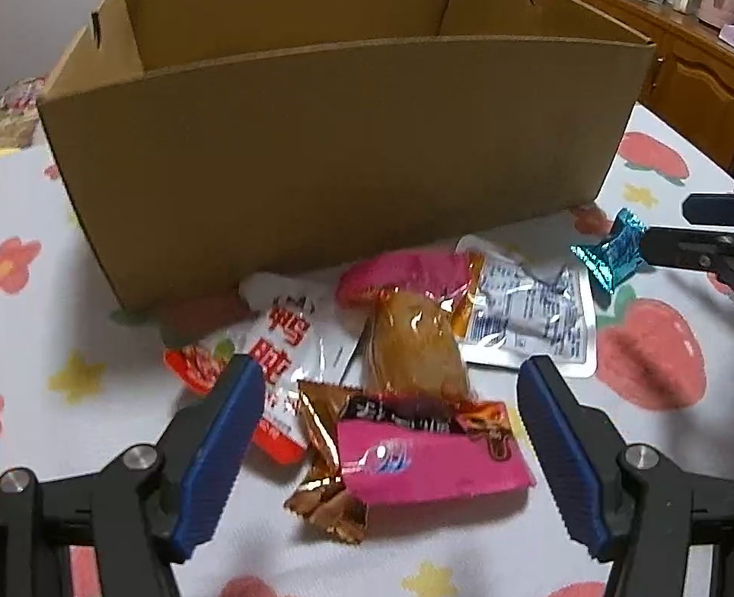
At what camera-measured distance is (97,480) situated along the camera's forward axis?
0.071 meters

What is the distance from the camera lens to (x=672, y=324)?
22.7 cm

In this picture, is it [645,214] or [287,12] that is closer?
[645,214]

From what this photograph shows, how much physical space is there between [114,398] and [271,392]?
0.076 m

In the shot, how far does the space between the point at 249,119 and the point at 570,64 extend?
0.152 m

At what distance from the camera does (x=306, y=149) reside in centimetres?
18.1

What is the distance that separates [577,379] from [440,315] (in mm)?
79

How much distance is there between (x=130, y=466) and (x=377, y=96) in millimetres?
154

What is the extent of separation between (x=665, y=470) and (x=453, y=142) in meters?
0.175

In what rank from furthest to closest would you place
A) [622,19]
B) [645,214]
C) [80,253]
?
[622,19] > [645,214] > [80,253]

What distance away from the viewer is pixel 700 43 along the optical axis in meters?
0.941

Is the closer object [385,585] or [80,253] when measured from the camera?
[385,585]

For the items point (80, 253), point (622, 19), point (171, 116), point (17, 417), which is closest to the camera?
point (171, 116)

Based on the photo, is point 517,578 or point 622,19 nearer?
point 517,578

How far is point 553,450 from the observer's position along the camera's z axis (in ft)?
0.277

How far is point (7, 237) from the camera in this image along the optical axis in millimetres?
250

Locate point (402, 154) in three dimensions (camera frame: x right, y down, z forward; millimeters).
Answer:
(16, -64, 202)

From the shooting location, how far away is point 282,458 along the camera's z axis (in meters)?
0.167

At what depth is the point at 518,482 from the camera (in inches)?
6.19

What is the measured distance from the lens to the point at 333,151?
18.7cm

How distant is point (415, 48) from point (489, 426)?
0.149 meters

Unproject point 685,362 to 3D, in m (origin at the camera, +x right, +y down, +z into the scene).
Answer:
(0.171, 0.040, 0.210)

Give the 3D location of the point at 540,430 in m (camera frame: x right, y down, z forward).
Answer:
(0.037, 0.029, 0.094)
